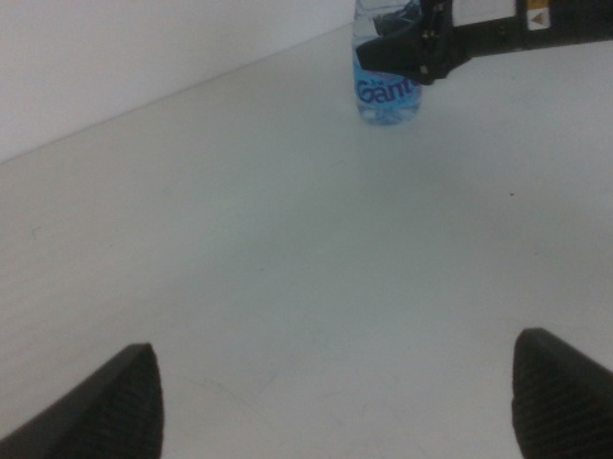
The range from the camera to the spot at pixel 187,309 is 44.5 centimeters.
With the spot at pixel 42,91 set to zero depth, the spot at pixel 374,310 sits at -15.0 centimeters.
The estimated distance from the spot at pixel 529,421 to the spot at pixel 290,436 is 26.9 centimeters.
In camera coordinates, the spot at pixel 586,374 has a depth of 9.3 centimeters.
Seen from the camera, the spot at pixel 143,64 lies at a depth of 61.3 centimeters.
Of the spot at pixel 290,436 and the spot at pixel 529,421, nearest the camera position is the spot at pixel 529,421.
